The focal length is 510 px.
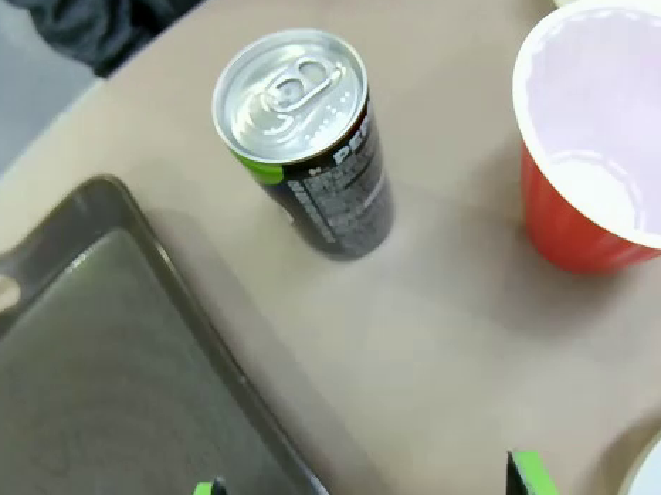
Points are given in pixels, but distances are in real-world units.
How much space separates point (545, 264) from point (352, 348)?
0.11 m

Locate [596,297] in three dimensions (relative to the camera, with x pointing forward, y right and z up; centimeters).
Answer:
(23.8, 13.6, -2.4)

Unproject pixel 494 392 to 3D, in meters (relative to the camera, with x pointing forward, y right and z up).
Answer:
(0.230, 0.078, -0.068)

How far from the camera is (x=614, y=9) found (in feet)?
0.53

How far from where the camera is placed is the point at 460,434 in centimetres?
22.5

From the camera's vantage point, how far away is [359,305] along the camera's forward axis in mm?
246

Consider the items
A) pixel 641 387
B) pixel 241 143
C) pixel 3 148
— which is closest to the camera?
pixel 241 143

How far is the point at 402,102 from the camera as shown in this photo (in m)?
0.28

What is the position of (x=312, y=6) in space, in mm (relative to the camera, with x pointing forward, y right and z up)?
(301, -11, 152)

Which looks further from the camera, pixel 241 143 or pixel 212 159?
pixel 212 159

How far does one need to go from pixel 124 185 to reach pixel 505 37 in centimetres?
23.8

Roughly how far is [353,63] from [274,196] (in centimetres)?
5.9

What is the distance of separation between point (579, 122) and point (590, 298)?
0.09 metres

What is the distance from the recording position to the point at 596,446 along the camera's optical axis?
0.22 meters

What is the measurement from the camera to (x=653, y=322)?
0.763ft

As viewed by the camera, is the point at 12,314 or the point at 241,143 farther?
the point at 12,314

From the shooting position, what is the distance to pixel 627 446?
0.22m

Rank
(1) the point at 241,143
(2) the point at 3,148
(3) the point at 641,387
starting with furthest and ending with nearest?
1. (2) the point at 3,148
2. (3) the point at 641,387
3. (1) the point at 241,143

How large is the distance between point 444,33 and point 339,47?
0.502ft

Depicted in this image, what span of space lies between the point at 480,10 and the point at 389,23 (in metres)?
0.06

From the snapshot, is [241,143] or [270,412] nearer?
[241,143]

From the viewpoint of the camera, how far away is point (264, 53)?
170mm

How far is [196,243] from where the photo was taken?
26.0 cm
